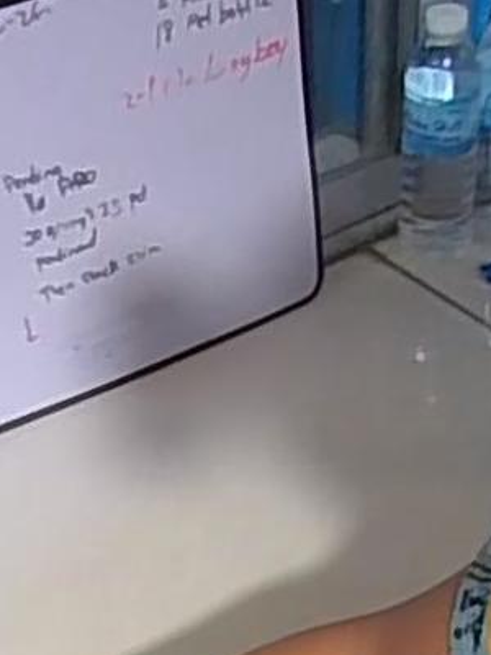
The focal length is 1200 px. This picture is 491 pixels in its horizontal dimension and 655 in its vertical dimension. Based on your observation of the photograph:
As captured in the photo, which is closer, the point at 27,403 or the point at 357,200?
the point at 27,403

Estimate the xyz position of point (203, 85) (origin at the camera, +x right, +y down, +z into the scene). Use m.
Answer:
(-0.029, -0.165, 0.851)

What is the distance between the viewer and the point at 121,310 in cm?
88.6

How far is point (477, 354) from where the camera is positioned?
951 millimetres

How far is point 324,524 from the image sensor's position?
2.609 feet

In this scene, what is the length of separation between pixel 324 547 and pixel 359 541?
24 mm

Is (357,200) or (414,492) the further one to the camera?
(357,200)

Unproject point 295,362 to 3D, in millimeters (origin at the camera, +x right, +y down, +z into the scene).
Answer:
(39, 28, 944)

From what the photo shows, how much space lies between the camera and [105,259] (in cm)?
86.2

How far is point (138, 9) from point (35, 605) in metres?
0.387

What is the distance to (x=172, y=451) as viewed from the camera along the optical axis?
2.902ft

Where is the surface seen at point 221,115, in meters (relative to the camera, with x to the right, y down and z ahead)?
(-0.017, -0.148, 0.868)

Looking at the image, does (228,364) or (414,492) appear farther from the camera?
(228,364)

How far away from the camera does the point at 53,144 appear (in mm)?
805

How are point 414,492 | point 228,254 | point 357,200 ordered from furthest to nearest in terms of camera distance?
point 357,200 > point 228,254 > point 414,492

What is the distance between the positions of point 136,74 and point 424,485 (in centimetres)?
33.9

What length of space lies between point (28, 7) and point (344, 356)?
0.358 metres

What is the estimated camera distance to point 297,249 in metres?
0.954

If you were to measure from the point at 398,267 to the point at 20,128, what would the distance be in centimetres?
35.4

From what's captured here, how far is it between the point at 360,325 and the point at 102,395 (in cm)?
21.7

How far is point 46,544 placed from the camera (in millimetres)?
788

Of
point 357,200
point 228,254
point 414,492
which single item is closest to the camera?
point 414,492

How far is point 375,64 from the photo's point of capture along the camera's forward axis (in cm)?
109.2
